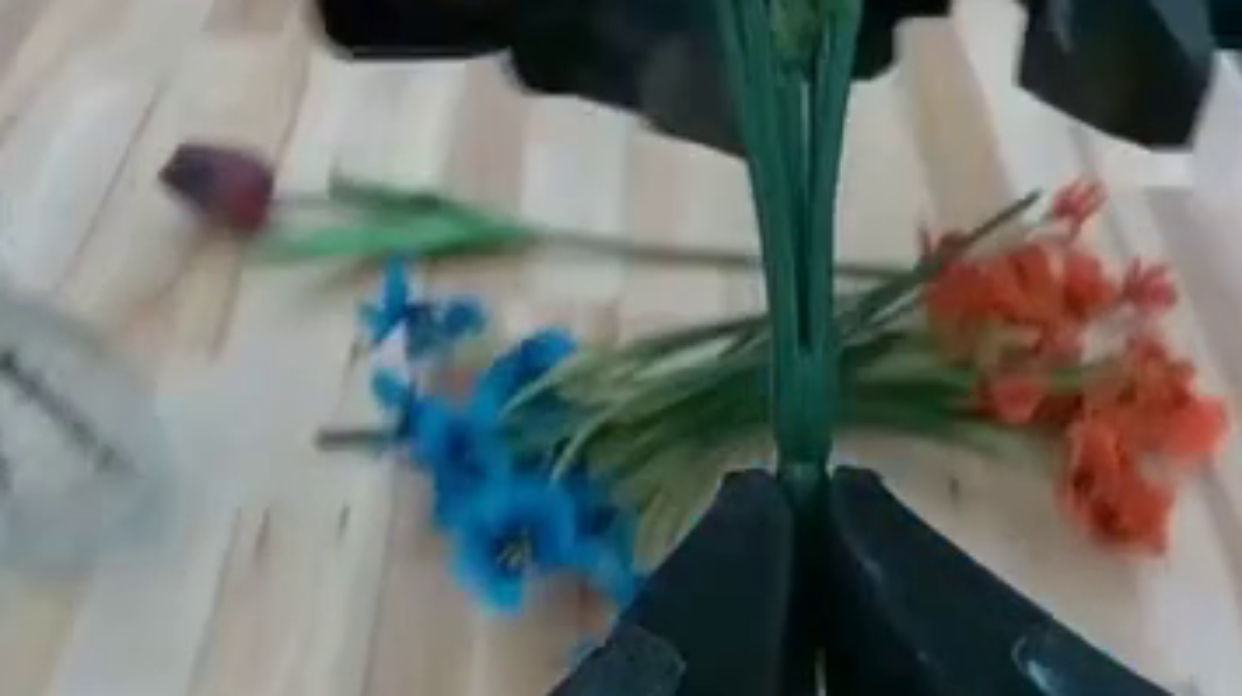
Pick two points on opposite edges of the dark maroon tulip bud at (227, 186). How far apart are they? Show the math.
True size ~ 4.3 cm
Opposite edges: (168, 163), (269, 203)
Apparent size = sqrt((269 - 168)**2 + (203 - 163)**2) = 109 px
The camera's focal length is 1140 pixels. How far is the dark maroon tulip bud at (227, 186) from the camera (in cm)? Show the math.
Depth = focal length * true size / apparent size = 1140 * 4.3 / 109 = 45.0 cm
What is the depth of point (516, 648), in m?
0.365
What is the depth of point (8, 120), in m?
0.539
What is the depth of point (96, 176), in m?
0.514
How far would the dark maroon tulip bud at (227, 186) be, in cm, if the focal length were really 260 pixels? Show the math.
Depth = focal length * true size / apparent size = 260 * 4.3 / 109 = 10.3 cm
